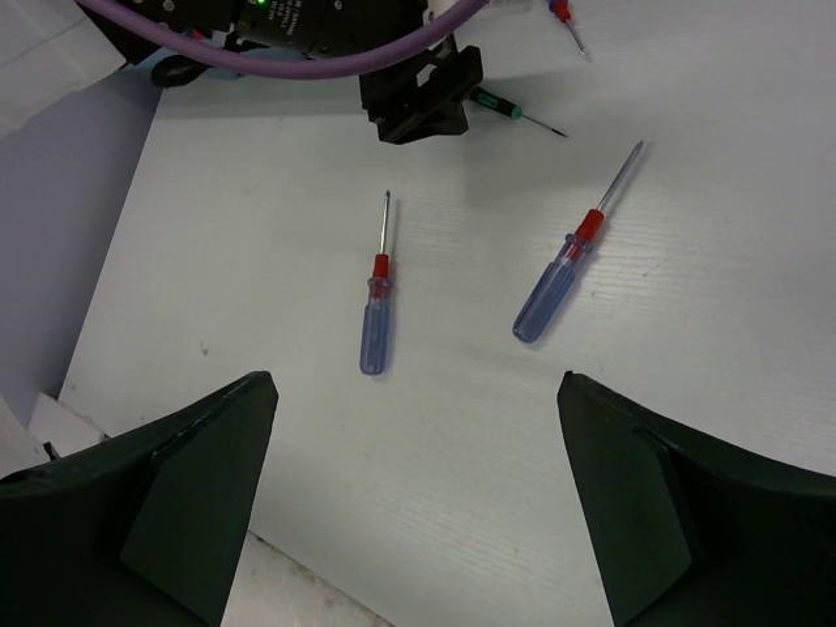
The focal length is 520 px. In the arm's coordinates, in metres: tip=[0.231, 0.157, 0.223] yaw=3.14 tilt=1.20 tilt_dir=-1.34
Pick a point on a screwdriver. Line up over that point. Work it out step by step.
Screwdriver: pixel (553, 286)
Spot straight below the gripper: (597, 424)
Gap right in the image ≈ -0.017 m
Gap up in the image ≈ 0.093 m
Image right, in the arm's axes = (cos(yaw), sin(yaw)) = (cos(3.14), sin(3.14)) = (-1.000, 0.002)
Image up, in the arm's axes = (-sin(yaw), cos(yaw)) = (-0.002, -1.000)
Move = gap right * image right + gap up * image up = -0.017 * (-1.000, 0.002) + 0.093 * (-0.002, -1.000) = (0.017, -0.093) m
New position = tip + move = (0.231, 0.157) + (0.017, -0.093) = (0.248, 0.064) m
Length of the move = sqrt(0.017^2 + (-0.093)^2) = 0.095 m
Lined up before moving (within 0.02 m)? 0.095 >= 0.02, so no
